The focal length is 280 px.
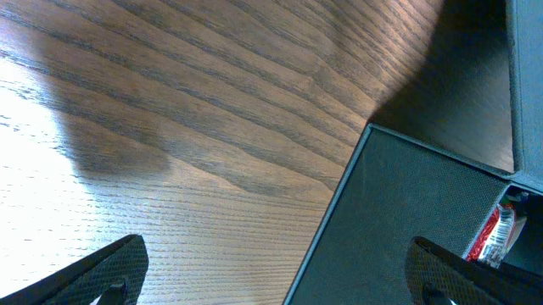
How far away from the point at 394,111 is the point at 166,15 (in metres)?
0.15

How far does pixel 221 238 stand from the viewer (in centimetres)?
15.9

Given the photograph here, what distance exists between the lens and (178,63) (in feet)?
0.37

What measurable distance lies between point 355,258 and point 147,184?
12.6 centimetres

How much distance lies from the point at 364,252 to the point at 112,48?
16.3 centimetres

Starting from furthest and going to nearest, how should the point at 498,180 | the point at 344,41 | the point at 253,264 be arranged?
the point at 253,264, the point at 344,41, the point at 498,180

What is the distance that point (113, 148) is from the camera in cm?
11.4

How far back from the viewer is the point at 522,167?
4.36 inches

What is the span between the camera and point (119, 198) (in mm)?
123

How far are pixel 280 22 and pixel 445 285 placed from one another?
11.8 centimetres

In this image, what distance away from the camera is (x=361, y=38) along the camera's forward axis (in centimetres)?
15.1

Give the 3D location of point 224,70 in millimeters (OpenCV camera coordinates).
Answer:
(-22, -37, 123)

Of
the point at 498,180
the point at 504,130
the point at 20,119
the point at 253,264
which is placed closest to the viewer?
the point at 20,119

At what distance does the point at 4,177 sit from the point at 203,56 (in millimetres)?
87

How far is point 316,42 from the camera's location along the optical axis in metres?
0.14

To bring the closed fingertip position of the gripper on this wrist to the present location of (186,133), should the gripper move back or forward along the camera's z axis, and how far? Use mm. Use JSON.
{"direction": "forward", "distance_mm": 31}

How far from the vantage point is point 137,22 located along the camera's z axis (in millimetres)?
101

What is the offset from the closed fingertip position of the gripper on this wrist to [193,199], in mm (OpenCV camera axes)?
(-40, -10, 45)

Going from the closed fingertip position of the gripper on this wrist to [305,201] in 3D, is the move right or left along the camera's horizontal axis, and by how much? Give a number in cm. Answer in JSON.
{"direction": "right", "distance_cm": 2.1}

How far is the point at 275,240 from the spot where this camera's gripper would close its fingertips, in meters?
0.09

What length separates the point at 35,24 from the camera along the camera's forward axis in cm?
8.9

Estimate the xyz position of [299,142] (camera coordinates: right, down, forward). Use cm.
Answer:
(1.5, -0.6, 15.8)

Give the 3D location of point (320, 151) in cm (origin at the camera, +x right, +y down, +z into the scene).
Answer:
(2.8, -0.1, 16.9)

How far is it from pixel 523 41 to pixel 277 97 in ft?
0.38

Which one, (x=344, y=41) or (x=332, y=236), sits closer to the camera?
(x=344, y=41)

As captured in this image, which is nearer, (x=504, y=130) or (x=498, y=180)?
(x=498, y=180)

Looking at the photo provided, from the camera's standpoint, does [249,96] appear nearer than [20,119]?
No
